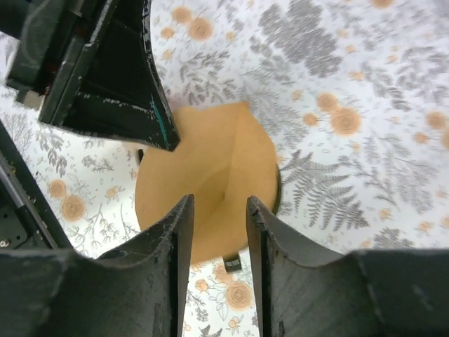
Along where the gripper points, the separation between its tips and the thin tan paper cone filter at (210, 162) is five centimetres.
